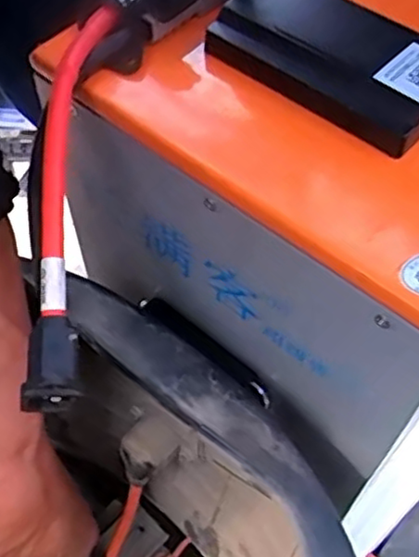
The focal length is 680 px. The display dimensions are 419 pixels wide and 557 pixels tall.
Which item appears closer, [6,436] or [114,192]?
[6,436]

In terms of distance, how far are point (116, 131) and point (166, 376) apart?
118 mm

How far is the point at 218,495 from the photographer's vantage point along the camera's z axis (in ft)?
1.273

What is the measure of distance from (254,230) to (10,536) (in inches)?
6.85

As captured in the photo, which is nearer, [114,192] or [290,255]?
[290,255]

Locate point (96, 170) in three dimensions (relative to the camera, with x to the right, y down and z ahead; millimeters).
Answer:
(-58, -56, 345)

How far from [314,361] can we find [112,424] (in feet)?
0.575

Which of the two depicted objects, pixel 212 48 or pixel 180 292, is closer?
pixel 212 48

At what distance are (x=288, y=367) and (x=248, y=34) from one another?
6.30 inches

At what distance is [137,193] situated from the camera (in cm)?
32.3

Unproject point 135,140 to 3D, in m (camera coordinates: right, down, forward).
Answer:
(-0.032, -0.061, 0.293)

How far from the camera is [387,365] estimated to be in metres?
0.276

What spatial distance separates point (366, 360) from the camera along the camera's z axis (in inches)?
11.16

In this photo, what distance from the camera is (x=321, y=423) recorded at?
1.180 feet

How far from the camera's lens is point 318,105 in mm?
284

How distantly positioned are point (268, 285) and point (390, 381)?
6.5 cm

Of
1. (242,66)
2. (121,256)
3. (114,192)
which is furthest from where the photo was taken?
(121,256)

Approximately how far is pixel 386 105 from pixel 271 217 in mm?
66

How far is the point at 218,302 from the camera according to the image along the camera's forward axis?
0.344 meters

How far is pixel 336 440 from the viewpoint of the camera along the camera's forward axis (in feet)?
1.166

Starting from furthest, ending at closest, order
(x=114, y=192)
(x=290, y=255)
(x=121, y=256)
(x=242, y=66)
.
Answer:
(x=121, y=256), (x=114, y=192), (x=242, y=66), (x=290, y=255)

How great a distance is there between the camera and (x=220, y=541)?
0.411 m

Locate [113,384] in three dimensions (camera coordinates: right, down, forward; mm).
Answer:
(-57, 62, 399)
